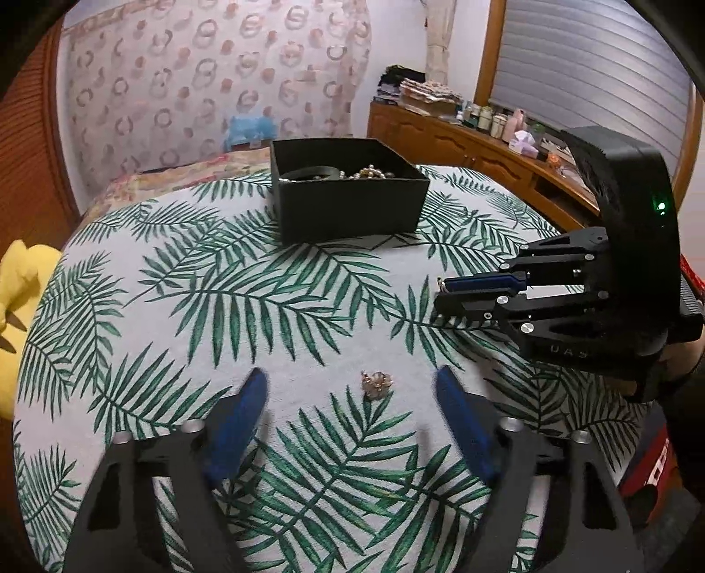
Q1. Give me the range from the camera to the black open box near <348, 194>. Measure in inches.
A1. The black open box near <348, 194> sits about 7.8 inches away.

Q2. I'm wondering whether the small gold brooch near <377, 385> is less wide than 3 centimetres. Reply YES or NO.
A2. YES

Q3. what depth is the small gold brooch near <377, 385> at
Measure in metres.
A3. Estimated at 0.141 metres.

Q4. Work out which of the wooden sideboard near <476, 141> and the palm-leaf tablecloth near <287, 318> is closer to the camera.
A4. Going with the palm-leaf tablecloth.

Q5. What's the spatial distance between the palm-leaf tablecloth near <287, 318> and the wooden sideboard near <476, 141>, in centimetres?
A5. Looks like 150.5 centimetres.

